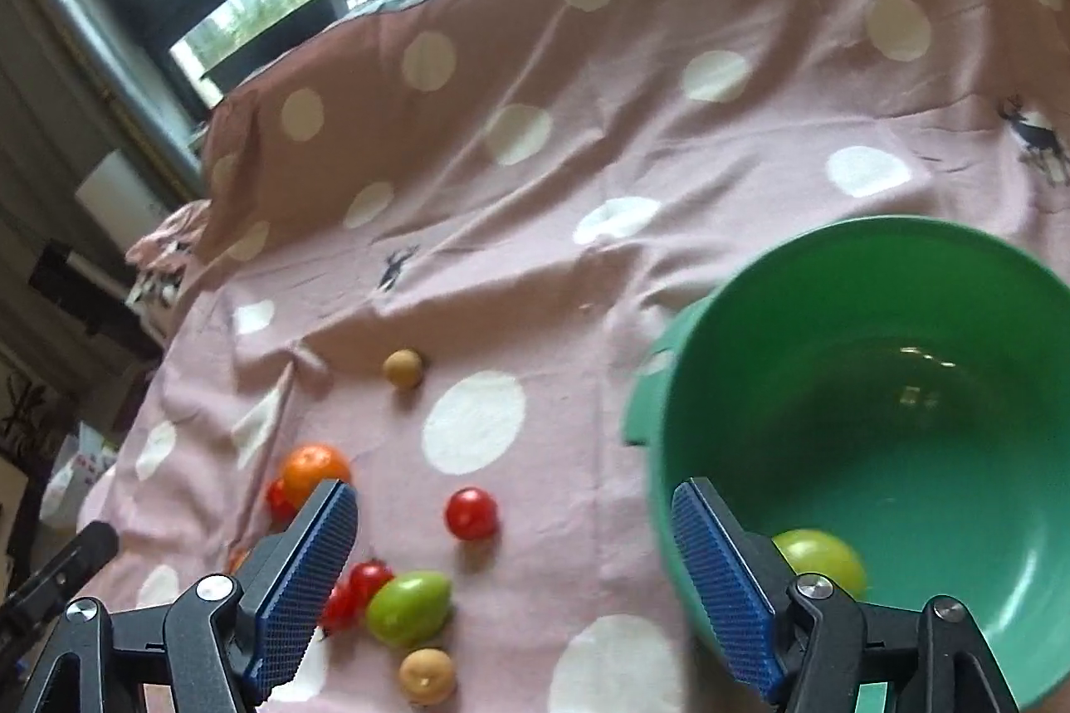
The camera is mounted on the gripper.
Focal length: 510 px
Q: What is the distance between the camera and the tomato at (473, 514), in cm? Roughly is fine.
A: about 24 centimetres
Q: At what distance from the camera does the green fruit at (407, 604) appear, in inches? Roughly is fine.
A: about 8 inches
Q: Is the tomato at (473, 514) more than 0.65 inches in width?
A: yes
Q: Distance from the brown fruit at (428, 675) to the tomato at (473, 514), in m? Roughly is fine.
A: about 0.08 metres
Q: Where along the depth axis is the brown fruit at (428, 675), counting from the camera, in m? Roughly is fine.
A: about 0.19 metres
